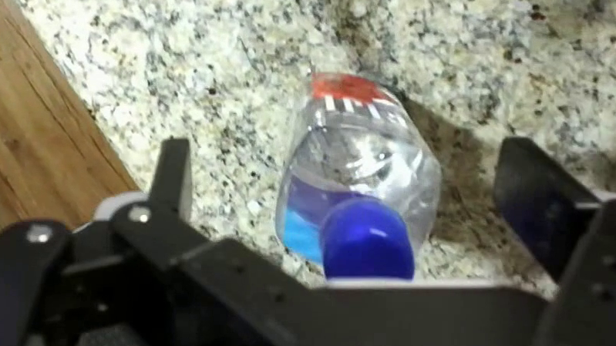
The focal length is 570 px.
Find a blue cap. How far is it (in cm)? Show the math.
Pixel: (366, 246)
Opposite edges: (321, 238), (408, 239)
Size in the image = sqrt((408 - 321)^2 + (239 - 238)^2) = 87 px
Real size ≈ 2.8 cm
Distance = focal length * real size / size in the image = 570 * 2.8 / 87 = 18.3 cm
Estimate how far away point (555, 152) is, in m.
0.34
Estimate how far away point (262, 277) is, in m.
0.09
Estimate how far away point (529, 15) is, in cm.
32.8
